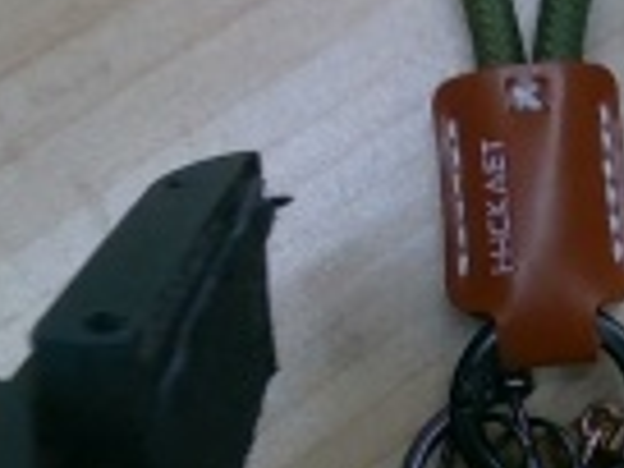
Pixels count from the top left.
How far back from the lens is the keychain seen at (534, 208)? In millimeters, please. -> 128 millimetres
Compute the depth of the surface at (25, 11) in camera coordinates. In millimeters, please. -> 149 millimetres
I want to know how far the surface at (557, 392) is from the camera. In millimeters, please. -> 135 millimetres
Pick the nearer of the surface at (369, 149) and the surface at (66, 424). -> the surface at (66, 424)
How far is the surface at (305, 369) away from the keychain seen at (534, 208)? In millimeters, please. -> 39 millimetres
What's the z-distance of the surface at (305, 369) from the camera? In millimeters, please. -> 139 millimetres
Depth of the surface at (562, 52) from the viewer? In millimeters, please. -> 134 millimetres
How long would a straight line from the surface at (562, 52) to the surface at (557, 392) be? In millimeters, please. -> 47 millimetres
